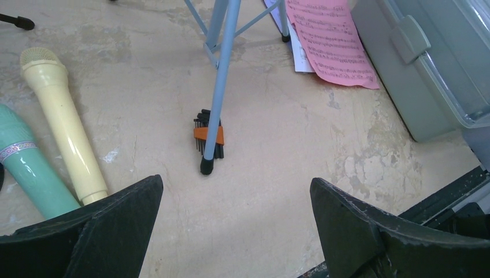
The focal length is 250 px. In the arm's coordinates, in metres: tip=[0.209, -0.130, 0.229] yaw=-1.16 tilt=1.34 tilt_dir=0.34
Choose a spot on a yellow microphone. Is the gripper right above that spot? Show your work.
Yellow microphone: at (45, 72)
Where the gripper would land: (191, 232)
Offset right in the image ≈ -0.212 m
Offset up in the image ≈ 0.175 m
Image right, in the arm's axes = (cos(yaw), sin(yaw)) = (cos(-1.16), sin(-1.16)) = (0.399, -0.917)
Image up, in the arm's axes = (-sin(yaw), cos(yaw)) = (0.917, 0.399)
Move = offset right · image right + offset up · image up = -0.212 · (0.399, -0.917) + 0.175 · (0.917, 0.399) = (0.076, 0.264) m
Target = tip + move = (0.209, -0.130) + (0.076, 0.264) = (0.285, 0.134) m
Length of the move = √(0.076² + 0.264²) = 0.275 m
Lined up (within 0.02 m)? 0.275 ≥ 0.02, so no
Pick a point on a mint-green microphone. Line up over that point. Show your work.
Mint-green microphone: at (22, 159)
Where the gripper would land: (191, 232)
Offset right in the image ≈ -0.198 m
Offset up in the image ≈ 0.060 m
Image right, in the arm's axes = (cos(yaw), sin(yaw)) = (cos(-1.16), sin(-1.16)) = (0.399, -0.917)
Image up, in the arm's axes = (-sin(yaw), cos(yaw)) = (0.917, 0.399)
Move = offset right · image right + offset up · image up = -0.198 · (0.399, -0.917) + 0.060 · (0.917, 0.399) = (-0.024, 0.206) m
Target = tip + move = (0.209, -0.130) + (-0.024, 0.206) = (0.185, 0.076) m
Length of the move = √((-0.024)² + 0.206²) = 0.207 m
Lined up already (within 0.02 m)? 0.207 ≥ 0.02, so no
